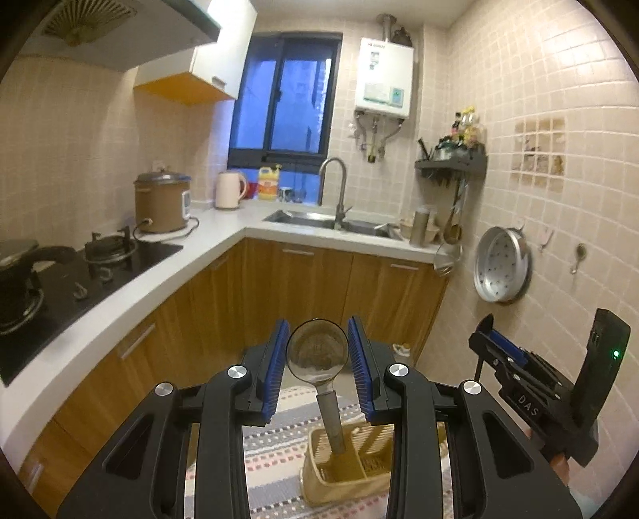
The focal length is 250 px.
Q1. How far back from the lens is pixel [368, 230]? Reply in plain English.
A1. About 1.319 m from the camera.

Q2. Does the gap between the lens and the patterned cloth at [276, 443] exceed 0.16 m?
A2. yes

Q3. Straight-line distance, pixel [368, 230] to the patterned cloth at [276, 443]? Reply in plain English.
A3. My estimate is 1.164 m.

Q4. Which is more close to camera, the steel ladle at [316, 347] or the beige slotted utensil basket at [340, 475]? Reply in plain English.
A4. Going with the steel ladle.

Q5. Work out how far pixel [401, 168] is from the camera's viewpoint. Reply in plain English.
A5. It's roughly 1.457 m from the lens.

